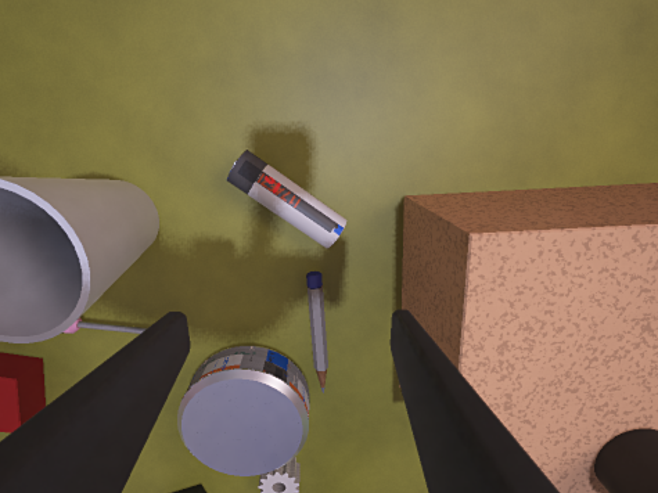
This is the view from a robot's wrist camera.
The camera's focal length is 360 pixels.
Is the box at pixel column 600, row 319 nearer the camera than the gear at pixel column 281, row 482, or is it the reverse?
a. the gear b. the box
b.
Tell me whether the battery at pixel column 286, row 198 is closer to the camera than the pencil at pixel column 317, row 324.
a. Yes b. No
a.
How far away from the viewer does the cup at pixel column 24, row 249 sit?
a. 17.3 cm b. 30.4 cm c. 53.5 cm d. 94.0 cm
a.
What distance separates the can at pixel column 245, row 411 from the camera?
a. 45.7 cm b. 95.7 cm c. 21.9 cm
c.
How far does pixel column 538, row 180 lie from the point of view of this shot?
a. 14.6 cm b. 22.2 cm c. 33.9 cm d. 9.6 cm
b.
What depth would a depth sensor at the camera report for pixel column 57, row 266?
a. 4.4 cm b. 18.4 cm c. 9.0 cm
b.
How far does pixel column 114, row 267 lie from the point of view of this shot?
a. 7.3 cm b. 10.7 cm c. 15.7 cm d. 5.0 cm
c.
